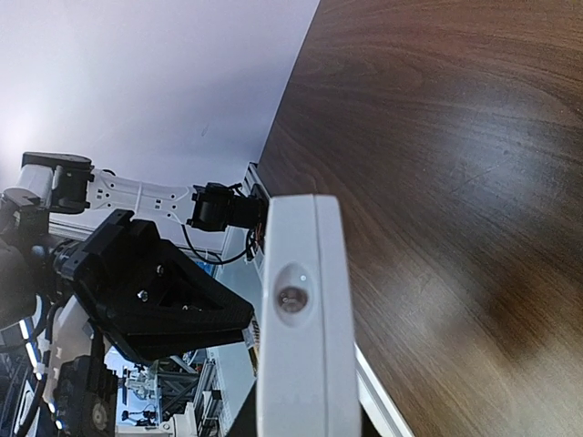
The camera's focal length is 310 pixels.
In this image, the depth of point <269, 103> is roughly 72.1 cm.
From where the picture was taken, point <362, 137> is about 36.4 cm away.
The range from the camera to point <378, 293> is 29.1 cm.
The direct distance between point <362, 137> and point <57, 328> works out to 35.6 cm.
Between point <269, 103> and point <110, 385>, the distance is 69.4 cm.
The distance between the lens and point <64, 252> is 17.7 cm.
Seen from the camera, point <110, 385> lies at a depth of 13.9 cm.
